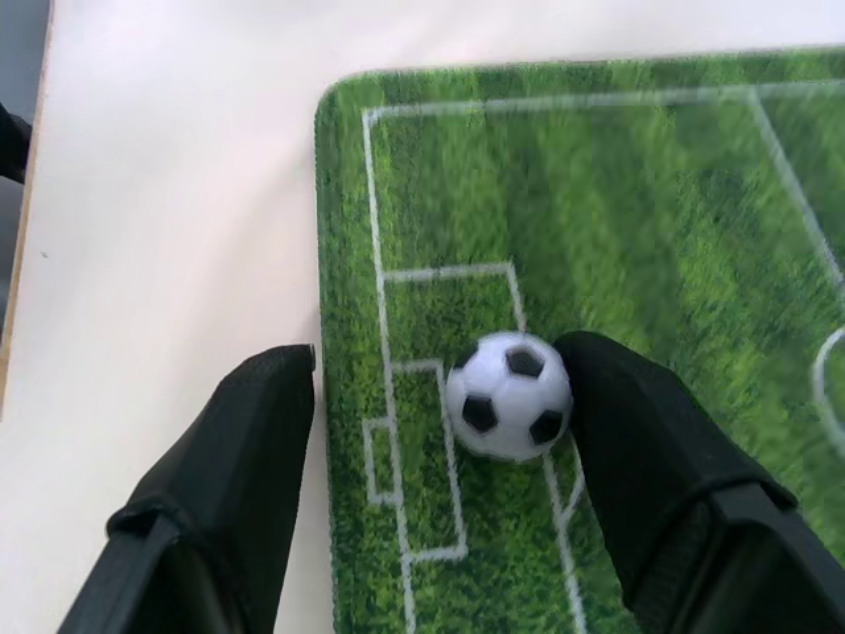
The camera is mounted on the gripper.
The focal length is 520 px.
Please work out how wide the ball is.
approx. 0.022 m
